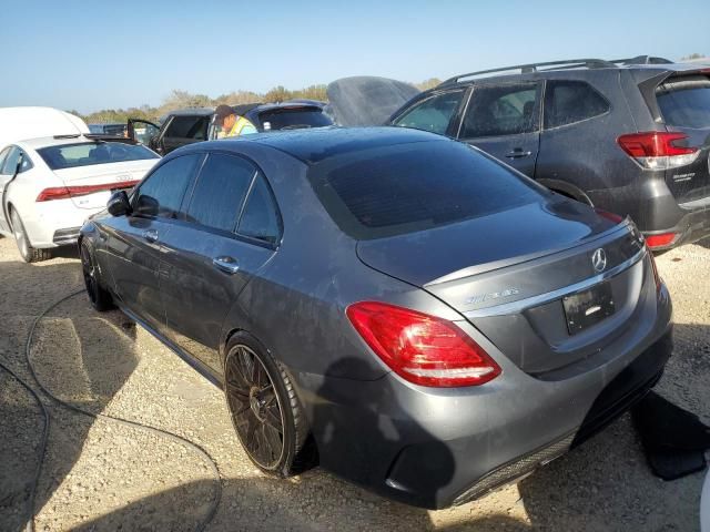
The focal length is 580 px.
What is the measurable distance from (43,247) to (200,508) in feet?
16.8

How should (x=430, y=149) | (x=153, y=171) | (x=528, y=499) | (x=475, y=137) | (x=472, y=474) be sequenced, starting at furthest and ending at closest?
(x=475, y=137) → (x=153, y=171) → (x=430, y=149) → (x=528, y=499) → (x=472, y=474)

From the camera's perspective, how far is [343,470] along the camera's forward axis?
2258 mm

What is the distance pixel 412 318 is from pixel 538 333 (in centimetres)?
47

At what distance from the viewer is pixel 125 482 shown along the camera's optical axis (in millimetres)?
2857

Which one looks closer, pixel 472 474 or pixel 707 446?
pixel 472 474

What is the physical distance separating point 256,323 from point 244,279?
0.76ft

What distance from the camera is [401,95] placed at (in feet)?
35.7

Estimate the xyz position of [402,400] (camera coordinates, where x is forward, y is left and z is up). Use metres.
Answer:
(1.98, -0.16, -0.46)

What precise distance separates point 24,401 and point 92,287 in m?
1.64

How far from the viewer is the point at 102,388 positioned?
3830mm

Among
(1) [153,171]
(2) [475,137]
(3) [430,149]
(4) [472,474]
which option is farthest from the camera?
(2) [475,137]

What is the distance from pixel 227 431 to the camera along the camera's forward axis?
3229 mm

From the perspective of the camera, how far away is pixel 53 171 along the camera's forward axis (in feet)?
21.6

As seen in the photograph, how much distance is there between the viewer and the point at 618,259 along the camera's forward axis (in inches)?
92.3

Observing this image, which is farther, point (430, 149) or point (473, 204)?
point (430, 149)

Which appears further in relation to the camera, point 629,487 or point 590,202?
point 590,202

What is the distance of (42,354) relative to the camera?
4.40 meters

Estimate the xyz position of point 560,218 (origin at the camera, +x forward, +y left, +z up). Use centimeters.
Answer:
(252, -89, 20)

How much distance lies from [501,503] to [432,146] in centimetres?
180

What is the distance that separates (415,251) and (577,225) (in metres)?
0.75

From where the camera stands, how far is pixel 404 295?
2.01 m

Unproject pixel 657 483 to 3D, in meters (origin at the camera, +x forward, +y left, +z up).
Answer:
(2.54, -1.32, -0.95)
